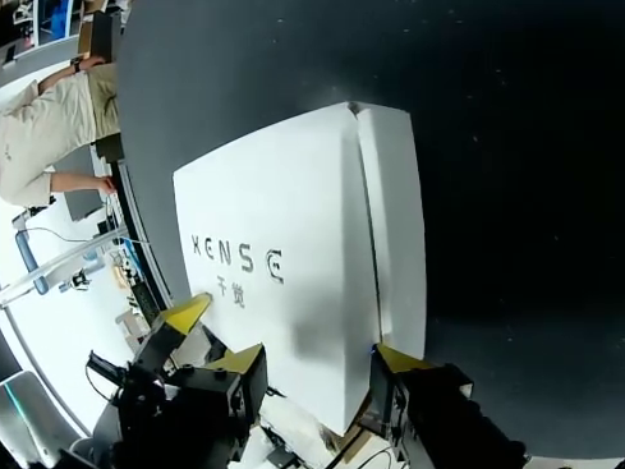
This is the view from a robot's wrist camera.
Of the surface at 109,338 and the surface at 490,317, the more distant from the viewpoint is the surface at 109,338.
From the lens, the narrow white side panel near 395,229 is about 9.6 centimeters away.
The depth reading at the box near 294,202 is 10.4 centimeters.
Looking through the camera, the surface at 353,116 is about 8.3 centimeters away.
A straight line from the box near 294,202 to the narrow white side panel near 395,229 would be 4.0 centimeters long.
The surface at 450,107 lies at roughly 9.2 centimeters from the camera.
